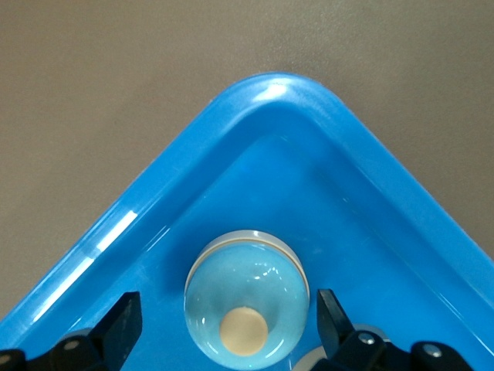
How far apart are the fingertips and the blue bell in centimeters? Digits only.
4.2
